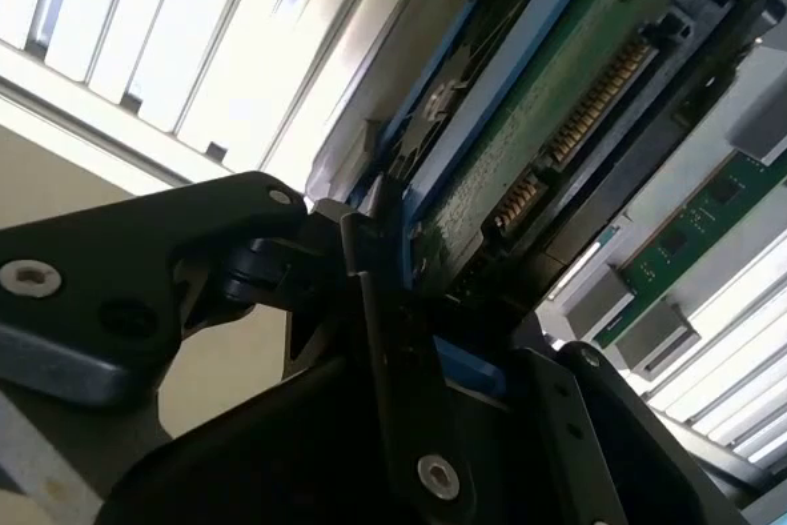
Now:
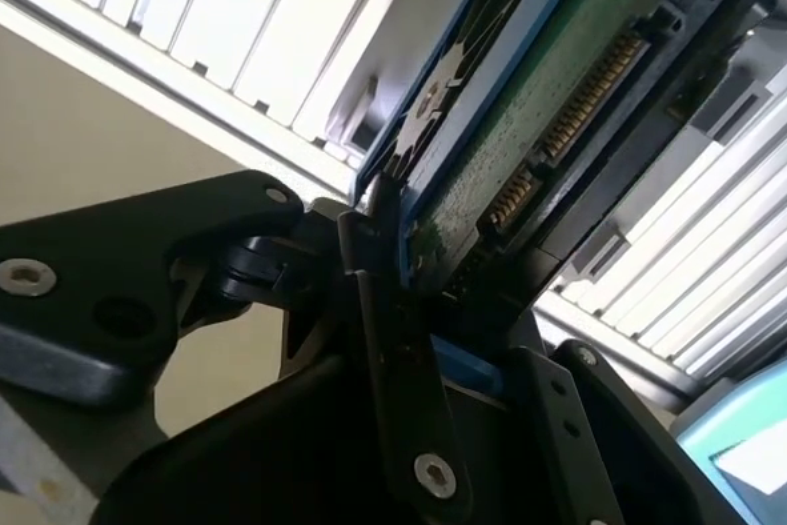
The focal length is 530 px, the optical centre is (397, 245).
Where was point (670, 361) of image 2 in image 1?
[730, 449]
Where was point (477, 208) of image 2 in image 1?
moved
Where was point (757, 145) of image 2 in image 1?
out of view
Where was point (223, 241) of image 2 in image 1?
on the gripper
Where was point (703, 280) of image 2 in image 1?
[777, 361]
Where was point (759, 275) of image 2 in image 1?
out of view
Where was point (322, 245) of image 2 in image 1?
on the gripper
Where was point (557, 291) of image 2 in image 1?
hidden
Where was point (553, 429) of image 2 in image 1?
on the gripper
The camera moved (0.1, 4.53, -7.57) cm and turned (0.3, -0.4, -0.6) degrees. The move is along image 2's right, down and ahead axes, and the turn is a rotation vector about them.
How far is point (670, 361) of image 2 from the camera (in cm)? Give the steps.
In image 1: (730, 449)
Lens distortion: small
Corrected for the turn = (730, 449) rotated by (-0.3, 0.4, 0.6) degrees = (734, 457)
Shift in y = 457 - 361 = 96 px
Pixels from centre = 457 - 245 = 212 px
Depth = (focal length * move down - pixels from centre * move ahead) / shift = (530 * 4.53 - 212 * (-7.57)) / 96 = (2400.9 - (-1604.84)) / 96 = 4005.74 / 96 = 41.7 cm
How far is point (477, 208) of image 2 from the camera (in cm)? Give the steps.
In image 1: it moved, so can't triangulate
Depth ≈ 11.2 cm
